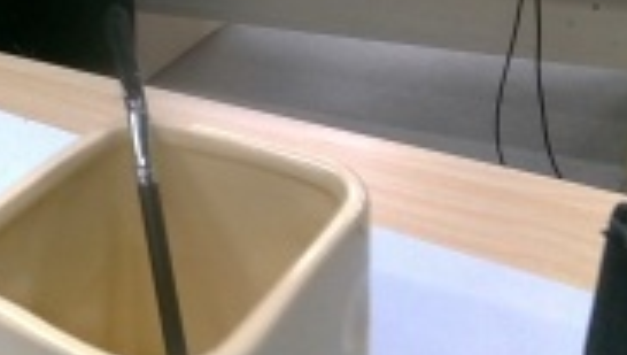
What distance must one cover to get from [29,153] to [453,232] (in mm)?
228

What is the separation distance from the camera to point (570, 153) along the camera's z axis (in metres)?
1.575

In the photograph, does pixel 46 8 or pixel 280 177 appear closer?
pixel 280 177

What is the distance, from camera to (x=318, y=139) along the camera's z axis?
0.446 meters

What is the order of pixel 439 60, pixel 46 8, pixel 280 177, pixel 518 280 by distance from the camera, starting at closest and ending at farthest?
1. pixel 280 177
2. pixel 518 280
3. pixel 46 8
4. pixel 439 60

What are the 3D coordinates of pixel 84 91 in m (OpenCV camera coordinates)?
(-0.160, -0.061, 0.507)

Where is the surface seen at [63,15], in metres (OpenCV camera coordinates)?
(-0.448, -0.294, 1.292)

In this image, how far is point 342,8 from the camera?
152.8 cm

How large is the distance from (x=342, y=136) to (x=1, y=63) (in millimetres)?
290

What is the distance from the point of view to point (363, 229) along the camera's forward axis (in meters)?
0.172

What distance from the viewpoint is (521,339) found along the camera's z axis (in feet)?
0.934

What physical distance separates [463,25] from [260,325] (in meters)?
1.368

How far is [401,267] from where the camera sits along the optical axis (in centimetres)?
31.8

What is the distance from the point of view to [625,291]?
0.082m

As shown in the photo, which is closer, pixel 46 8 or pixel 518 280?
pixel 518 280

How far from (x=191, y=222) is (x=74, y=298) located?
0.131ft

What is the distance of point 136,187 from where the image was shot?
8.25 inches

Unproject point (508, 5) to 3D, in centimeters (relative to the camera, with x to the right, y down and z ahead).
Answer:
(32.7, -30.0, 139.4)

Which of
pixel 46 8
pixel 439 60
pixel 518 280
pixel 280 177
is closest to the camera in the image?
pixel 280 177

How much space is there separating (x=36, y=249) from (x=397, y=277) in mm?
166

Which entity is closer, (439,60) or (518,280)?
(518,280)

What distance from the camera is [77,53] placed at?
52.14 inches

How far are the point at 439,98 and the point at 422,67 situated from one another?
0.135 metres
